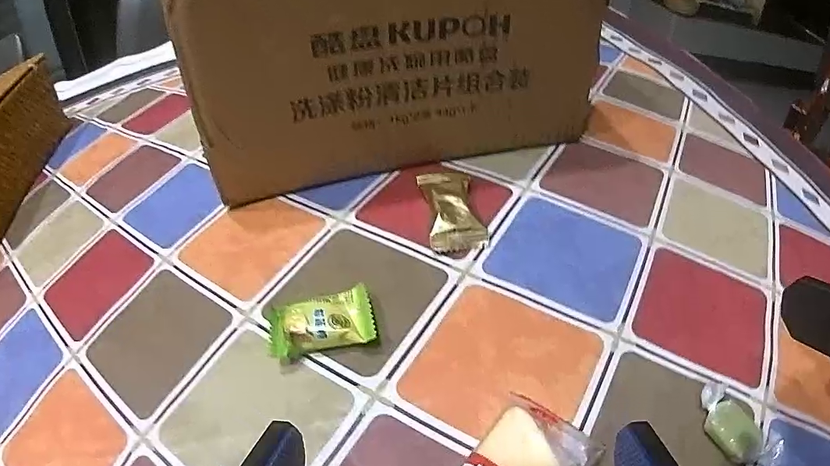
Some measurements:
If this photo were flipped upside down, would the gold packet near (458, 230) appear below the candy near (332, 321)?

yes

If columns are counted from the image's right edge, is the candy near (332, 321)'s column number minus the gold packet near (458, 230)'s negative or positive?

positive

